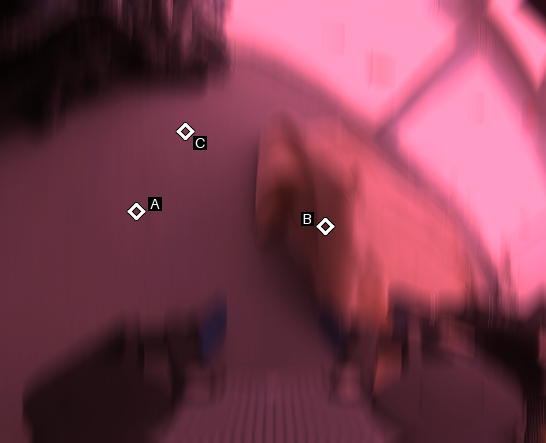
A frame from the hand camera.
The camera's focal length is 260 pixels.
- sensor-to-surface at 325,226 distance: 171 mm
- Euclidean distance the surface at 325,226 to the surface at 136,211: 136 mm
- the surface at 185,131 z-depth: 234 mm
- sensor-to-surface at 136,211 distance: 166 mm
